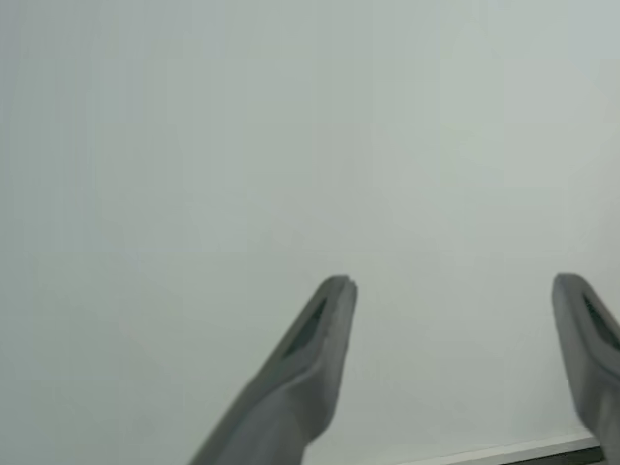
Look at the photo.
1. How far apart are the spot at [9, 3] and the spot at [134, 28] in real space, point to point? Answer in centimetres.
8.8 cm
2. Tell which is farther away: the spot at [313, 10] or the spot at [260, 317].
the spot at [260, 317]
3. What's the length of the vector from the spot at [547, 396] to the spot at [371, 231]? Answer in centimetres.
38.8 cm
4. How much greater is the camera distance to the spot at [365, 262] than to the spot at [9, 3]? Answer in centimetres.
10.6 cm
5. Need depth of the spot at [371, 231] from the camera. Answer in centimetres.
53.1 cm
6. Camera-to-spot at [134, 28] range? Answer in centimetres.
44.9 cm
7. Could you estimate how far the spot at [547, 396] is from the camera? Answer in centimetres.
65.2 cm
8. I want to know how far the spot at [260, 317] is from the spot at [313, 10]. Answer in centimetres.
31.4 cm
